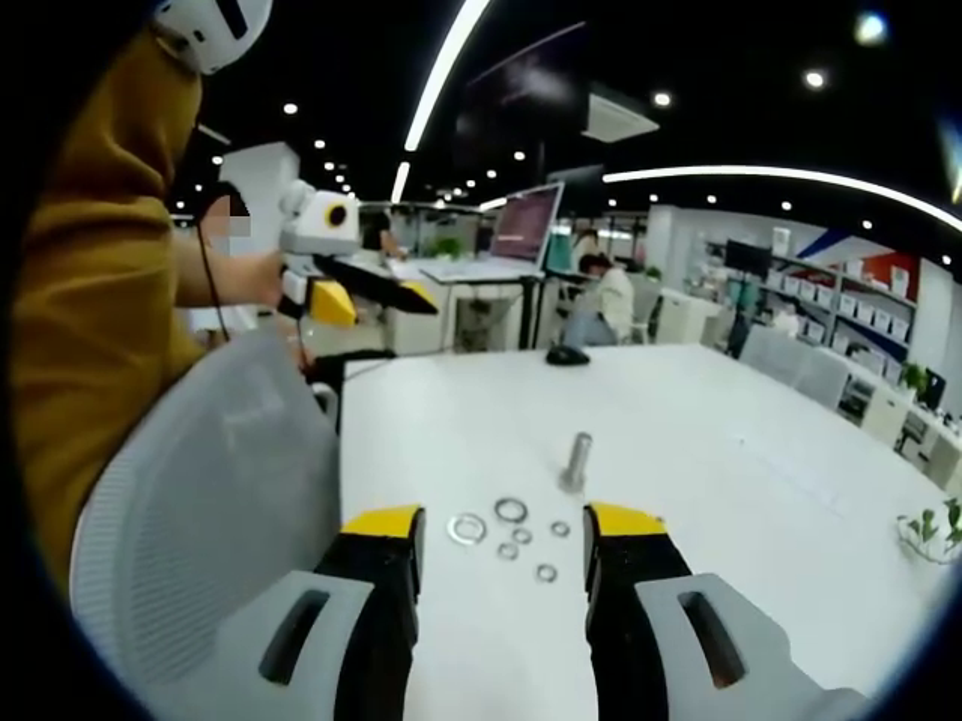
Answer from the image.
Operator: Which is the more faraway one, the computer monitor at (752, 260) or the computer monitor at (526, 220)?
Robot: the computer monitor at (752, 260)
